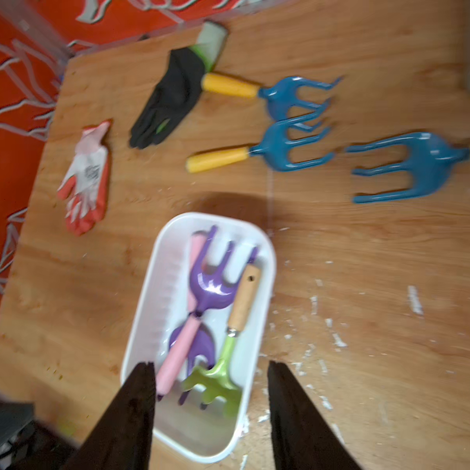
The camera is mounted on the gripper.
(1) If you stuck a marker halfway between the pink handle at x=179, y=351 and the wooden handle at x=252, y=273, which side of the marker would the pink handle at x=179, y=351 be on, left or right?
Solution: left
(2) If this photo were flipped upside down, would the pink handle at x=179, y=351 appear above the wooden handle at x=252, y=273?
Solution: yes
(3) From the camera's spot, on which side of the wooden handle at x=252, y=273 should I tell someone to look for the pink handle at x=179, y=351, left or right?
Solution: left
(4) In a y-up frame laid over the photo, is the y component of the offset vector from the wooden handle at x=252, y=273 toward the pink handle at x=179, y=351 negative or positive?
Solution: negative
